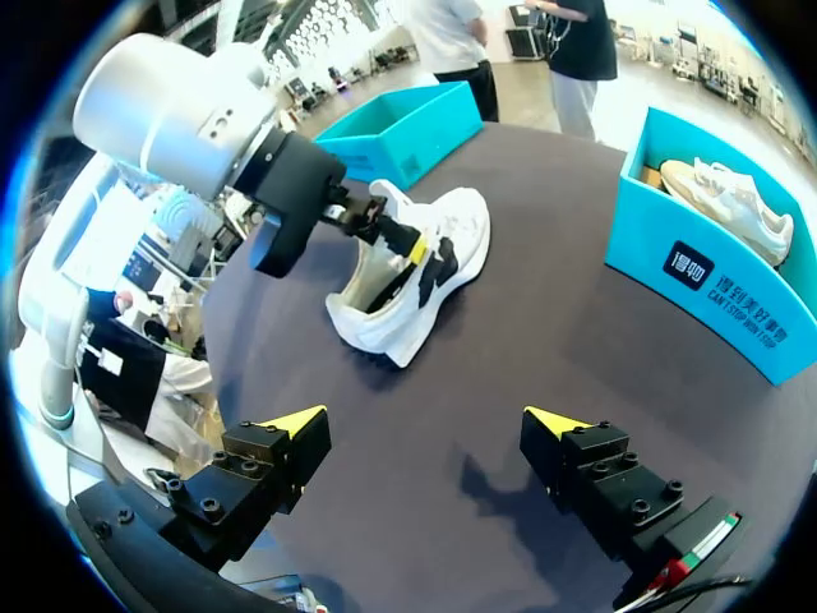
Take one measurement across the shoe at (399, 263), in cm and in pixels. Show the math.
Real span ~ 13.8 cm
Edge pixels: (359, 247), (459, 287)
Apparent span = sqrt((459 - 359)**2 + (287 - 247)**2) = 108 px
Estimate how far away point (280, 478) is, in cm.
6.4
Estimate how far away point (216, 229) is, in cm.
236.4
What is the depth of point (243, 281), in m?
0.65
